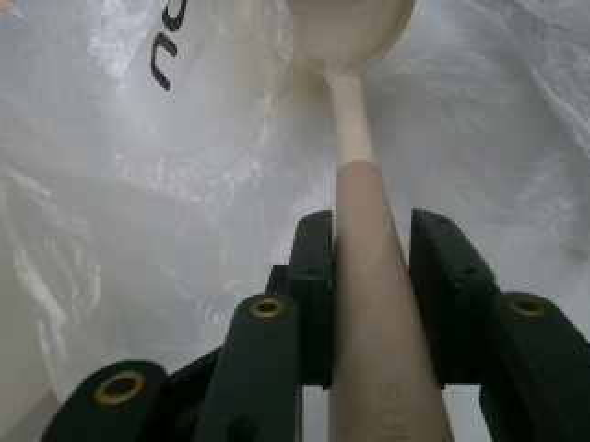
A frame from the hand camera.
Q: So how far away from us is the pale spoon seen at x=358, y=157 in this picture? Give it in cm.
A: 13.9 cm
Q: Could you tell me how far apart the pale spoon seen at x=358, y=157 and the point at x=209, y=365 really are? Give it in cm.
A: 9.1 cm
Q: between the point at x=209, y=365 and the point at x=353, y=94 which is further from camera
A: The point at x=353, y=94
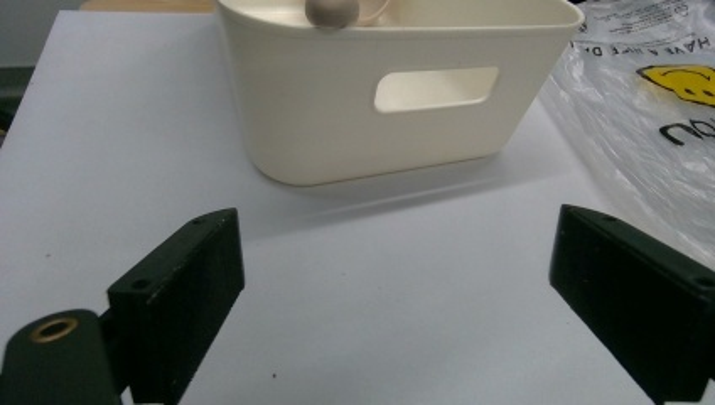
Q: So how far away from us is the point at x=297, y=221 in this picture? Give it in cm.
A: 19.7 cm
Q: Could you tell me how far apart the point at x=265, y=257 and the bin seen at x=397, y=93 really are? Give it in cm.
A: 18.1 cm
Q: between the point at x=189, y=164 and the bin seen at x=397, y=93 which is further from camera
A: The bin seen at x=397, y=93
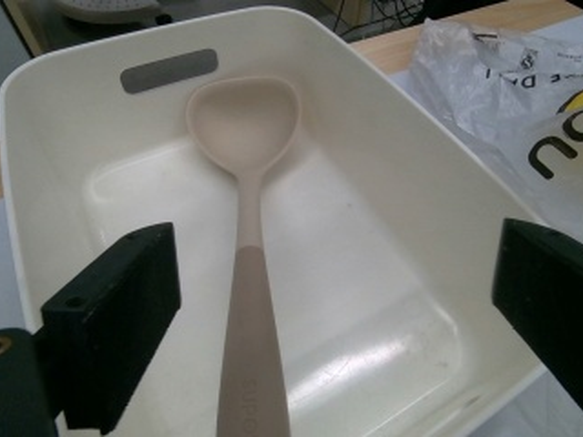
Q: So how far away from us is the point at x=467, y=374 in this picture? Give it in cm.
A: 21.9 cm
Q: Could you tell me how far apart the point at x=163, y=133 and the spoon seen at x=246, y=137 really are? Give it in cm.
A: 6.5 cm
Q: between the point at x=112, y=44 and the spoon seen at x=246, y=137 which is further from camera
A: The spoon seen at x=246, y=137
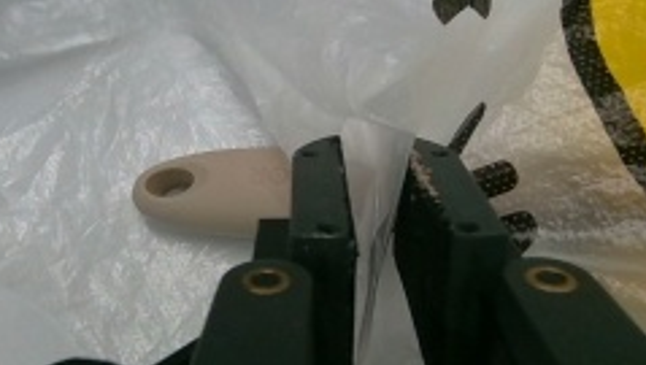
Q: So how far away from us is the light wooden handle seen at x=214, y=190 in this picture? Give it in cm.
A: 12.8 cm
Q: Could you tell me how far apart the light wooden handle seen at x=214, y=190 and the point at x=217, y=60 really are? Give it in cm.
A: 5.9 cm
Q: between the point at x=460, y=250 and the point at x=198, y=90 which is further from camera
A: The point at x=198, y=90
